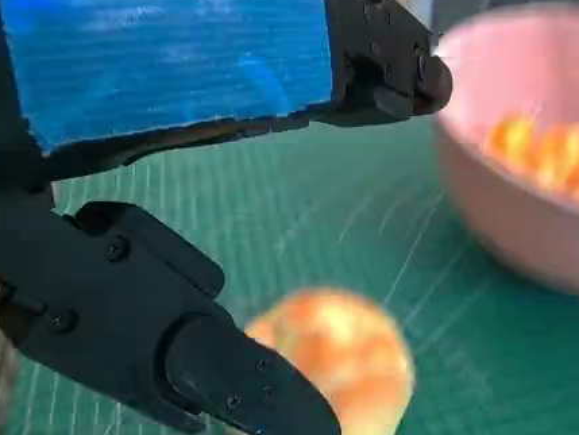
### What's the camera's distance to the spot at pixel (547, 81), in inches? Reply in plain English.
From the viewpoint of this photo, the spot at pixel (547, 81) is 13.0 in away.

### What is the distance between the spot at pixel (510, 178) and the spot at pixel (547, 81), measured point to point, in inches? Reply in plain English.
A string stretched from the spot at pixel (510, 178) to the spot at pixel (547, 81) would measure 6.1 in.

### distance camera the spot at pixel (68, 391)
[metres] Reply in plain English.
Seen from the camera, the spot at pixel (68, 391) lies at a depth of 0.255 m.

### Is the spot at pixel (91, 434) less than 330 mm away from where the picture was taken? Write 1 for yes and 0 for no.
1

